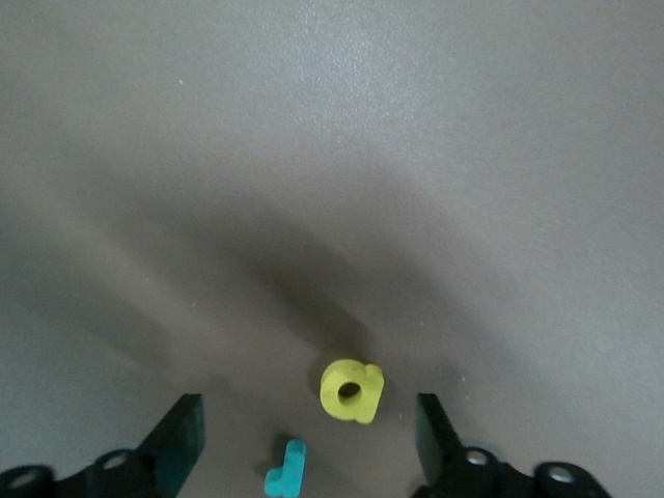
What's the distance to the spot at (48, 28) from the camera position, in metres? ~0.141 metres
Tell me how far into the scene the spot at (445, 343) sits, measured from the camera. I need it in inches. ~6.6 inches
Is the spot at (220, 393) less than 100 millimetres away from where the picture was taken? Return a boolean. false
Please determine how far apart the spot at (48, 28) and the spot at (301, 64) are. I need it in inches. ~3.5 inches
